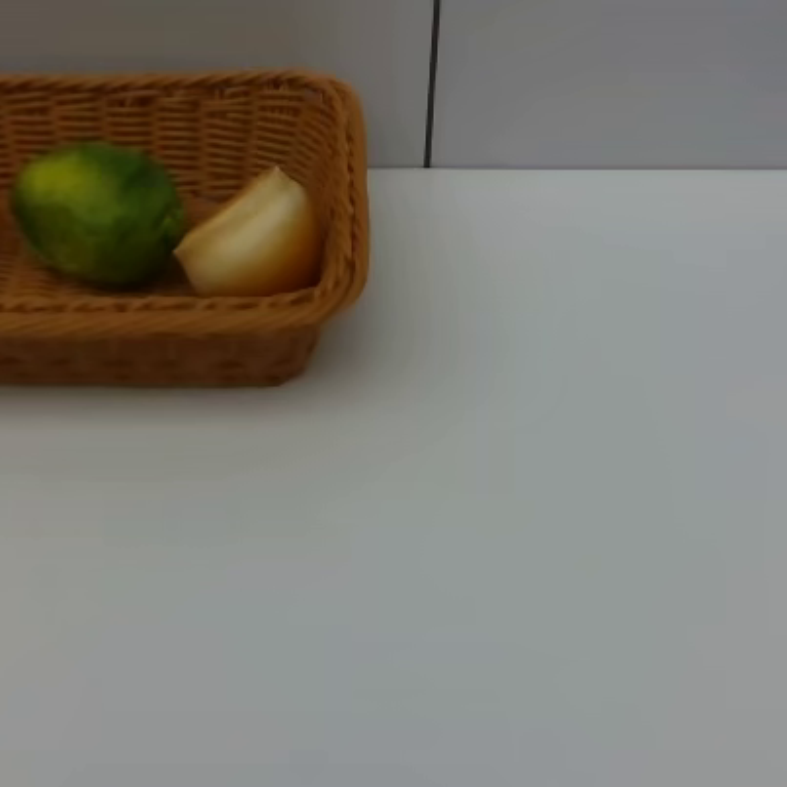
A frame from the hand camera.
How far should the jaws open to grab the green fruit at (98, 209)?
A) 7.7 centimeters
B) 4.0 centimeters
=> A)
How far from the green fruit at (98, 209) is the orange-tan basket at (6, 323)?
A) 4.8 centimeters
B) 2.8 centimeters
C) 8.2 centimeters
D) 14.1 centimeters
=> C)
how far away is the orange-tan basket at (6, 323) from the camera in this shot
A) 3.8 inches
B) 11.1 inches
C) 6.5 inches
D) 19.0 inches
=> D)
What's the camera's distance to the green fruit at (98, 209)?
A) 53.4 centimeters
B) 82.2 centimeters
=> A)
